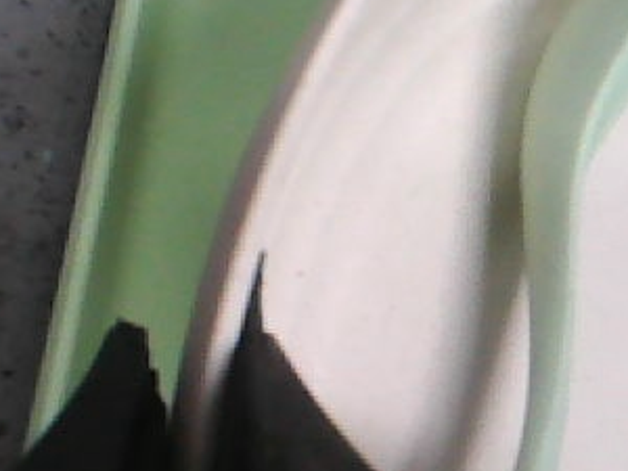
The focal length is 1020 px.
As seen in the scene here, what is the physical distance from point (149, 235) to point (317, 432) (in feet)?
0.403

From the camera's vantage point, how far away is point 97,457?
87 millimetres

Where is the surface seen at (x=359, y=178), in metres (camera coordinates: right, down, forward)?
(0.007, -0.008, 0.151)

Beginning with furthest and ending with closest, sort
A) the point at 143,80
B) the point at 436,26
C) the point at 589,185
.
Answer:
the point at 143,80
the point at 589,185
the point at 436,26

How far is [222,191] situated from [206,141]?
0.038 ft

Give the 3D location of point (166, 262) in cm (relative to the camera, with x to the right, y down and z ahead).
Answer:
(-3.1, 0.6, 21.3)

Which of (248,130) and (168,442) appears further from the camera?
(248,130)

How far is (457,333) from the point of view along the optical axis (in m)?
0.168

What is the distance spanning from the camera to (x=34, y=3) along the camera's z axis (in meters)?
0.199

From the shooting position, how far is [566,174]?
170 mm

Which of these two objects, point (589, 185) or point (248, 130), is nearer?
point (589, 185)

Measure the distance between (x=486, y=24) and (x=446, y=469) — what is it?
7.1 cm

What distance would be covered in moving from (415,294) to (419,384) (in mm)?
14

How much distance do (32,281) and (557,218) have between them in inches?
3.82

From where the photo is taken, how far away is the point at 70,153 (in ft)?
0.664

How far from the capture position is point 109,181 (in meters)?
0.202

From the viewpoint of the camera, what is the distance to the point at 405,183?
6.25 inches

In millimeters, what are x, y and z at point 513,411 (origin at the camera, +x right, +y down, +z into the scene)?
(33, 29, 178)

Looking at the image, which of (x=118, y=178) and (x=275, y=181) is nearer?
(x=275, y=181)

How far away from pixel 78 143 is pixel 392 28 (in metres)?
0.081

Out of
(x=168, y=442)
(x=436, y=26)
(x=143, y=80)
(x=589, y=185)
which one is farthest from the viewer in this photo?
(x=143, y=80)

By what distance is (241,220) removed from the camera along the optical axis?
11.2 centimetres

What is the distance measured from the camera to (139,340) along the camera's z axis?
114mm
